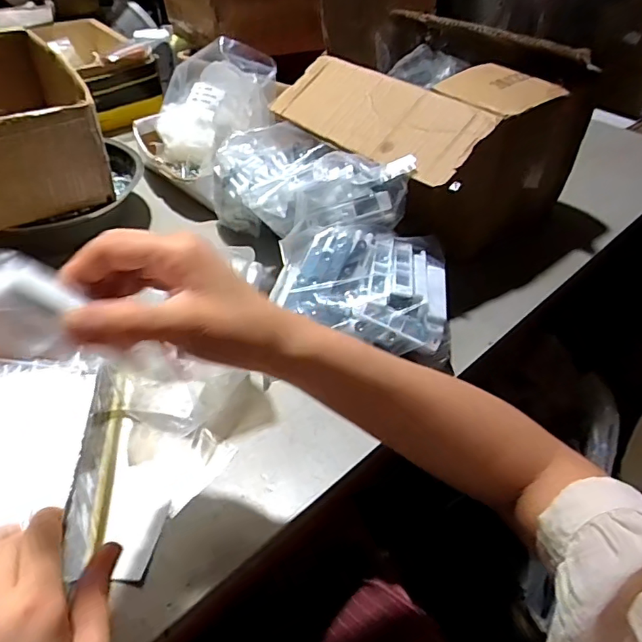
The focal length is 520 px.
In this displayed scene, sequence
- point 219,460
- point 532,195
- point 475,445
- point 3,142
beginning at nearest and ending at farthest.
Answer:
point 475,445
point 219,460
point 3,142
point 532,195

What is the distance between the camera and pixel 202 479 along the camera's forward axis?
0.437 m

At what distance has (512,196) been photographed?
0.655 metres

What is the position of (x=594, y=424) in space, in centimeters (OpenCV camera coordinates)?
(46.2, 17.6, 87.4)

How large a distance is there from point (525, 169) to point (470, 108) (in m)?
0.129

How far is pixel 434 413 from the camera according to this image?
0.354 meters

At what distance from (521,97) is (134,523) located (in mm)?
570

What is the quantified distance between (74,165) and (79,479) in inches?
14.44

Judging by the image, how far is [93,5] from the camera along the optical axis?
1045 mm

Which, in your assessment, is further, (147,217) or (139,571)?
(147,217)

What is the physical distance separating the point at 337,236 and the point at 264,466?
24.0cm

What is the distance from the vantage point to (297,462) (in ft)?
1.498

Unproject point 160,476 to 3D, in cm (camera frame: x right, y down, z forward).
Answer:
(-13.7, 13.2, 43.9)

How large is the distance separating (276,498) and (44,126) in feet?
1.434

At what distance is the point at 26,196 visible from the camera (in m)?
0.567

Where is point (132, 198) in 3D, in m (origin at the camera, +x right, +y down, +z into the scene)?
(-0.277, -0.181, 0.760)

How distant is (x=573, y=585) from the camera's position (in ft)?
0.949

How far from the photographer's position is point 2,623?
0.833 ft

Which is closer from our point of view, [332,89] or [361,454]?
[361,454]

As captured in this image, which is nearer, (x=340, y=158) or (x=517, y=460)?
(x=517, y=460)

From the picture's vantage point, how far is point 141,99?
915 millimetres

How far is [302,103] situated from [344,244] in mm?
233

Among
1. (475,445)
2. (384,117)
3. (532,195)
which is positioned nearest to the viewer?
(475,445)
